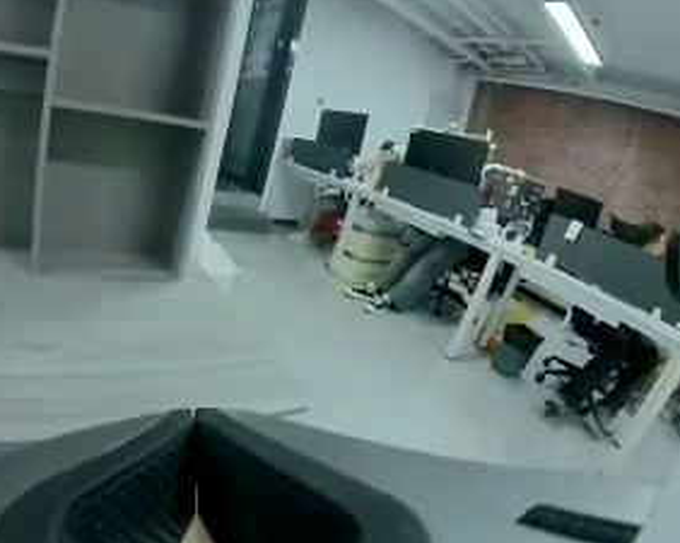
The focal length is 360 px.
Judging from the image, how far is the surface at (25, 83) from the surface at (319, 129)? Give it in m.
3.31

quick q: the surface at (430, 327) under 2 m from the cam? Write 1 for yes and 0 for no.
0

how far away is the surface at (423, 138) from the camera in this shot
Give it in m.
2.70

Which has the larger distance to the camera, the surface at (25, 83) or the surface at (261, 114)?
surface at (261, 114)

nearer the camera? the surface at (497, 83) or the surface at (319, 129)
surface at (319, 129)

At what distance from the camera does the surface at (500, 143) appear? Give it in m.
5.08

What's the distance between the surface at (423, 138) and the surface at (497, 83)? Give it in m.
3.29

